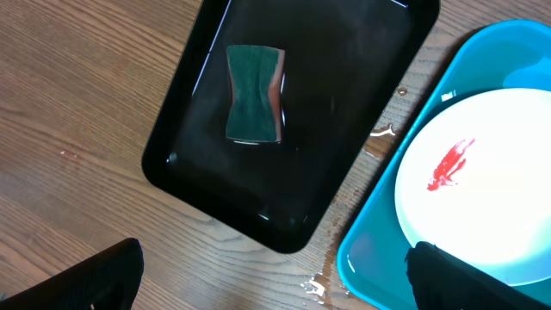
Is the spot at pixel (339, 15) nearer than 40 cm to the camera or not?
Yes
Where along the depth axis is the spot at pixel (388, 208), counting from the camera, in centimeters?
Approx. 29.2 cm
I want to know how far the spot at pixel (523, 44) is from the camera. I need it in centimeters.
Approx. 24.5 cm
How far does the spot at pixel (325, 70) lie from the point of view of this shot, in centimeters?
Approx. 27.7 cm
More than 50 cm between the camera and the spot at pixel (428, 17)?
No
